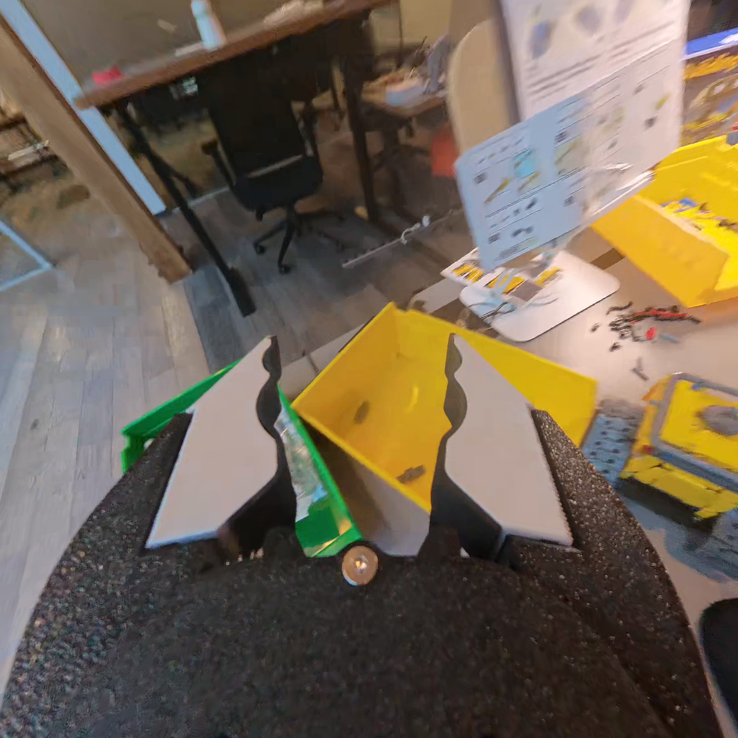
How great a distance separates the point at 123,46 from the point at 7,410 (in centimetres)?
269.5

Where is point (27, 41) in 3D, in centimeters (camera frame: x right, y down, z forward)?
(-230.5, -221.2, 209.2)

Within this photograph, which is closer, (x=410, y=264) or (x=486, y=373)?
(x=486, y=373)

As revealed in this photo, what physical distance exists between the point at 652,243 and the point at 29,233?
5433mm

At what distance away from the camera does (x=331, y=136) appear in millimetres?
3502

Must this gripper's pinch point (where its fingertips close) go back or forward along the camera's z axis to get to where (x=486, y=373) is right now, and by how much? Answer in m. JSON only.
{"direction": "back", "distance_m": 0.046}

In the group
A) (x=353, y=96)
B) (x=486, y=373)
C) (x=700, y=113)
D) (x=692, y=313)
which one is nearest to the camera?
(x=486, y=373)

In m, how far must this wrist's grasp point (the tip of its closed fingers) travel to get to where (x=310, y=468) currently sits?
0.309

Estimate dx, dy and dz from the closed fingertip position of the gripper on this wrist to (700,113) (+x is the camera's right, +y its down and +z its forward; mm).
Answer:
(585, -436, 394)

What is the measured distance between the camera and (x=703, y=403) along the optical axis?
0.940 ft

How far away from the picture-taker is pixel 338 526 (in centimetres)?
39.0

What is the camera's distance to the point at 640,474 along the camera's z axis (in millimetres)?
312

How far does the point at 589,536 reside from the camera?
60 mm

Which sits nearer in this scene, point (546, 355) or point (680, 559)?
point (680, 559)

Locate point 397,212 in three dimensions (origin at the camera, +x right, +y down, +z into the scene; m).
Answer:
(0.200, -1.092, 2.164)

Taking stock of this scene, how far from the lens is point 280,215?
2.555 metres

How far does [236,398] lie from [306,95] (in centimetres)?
195.1

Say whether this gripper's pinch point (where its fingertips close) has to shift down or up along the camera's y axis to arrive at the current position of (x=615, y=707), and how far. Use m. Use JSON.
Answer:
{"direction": "down", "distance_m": 0.057}

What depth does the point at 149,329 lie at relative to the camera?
1927 millimetres

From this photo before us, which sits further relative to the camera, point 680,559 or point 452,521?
point 680,559

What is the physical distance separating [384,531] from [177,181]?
406.5 centimetres

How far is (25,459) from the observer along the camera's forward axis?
1485 mm

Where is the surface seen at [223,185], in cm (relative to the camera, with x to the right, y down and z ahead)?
(-153.8, -193.9, 326.4)

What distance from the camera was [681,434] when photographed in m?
0.269

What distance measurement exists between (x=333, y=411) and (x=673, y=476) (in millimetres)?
373

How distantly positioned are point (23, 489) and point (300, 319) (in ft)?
4.775

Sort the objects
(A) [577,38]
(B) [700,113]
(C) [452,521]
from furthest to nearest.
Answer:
(B) [700,113]
(A) [577,38]
(C) [452,521]
